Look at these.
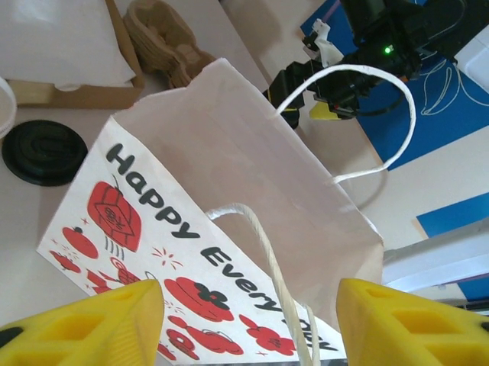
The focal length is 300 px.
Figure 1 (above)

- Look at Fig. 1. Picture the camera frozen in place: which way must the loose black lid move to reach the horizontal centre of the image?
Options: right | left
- right
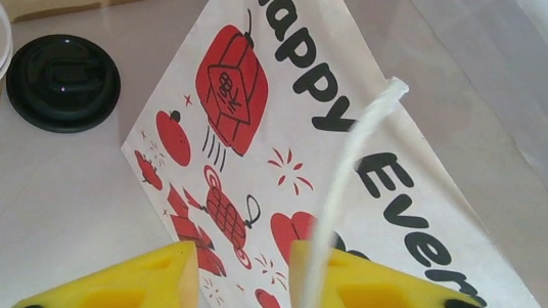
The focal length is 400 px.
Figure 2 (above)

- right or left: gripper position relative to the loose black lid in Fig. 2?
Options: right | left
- right
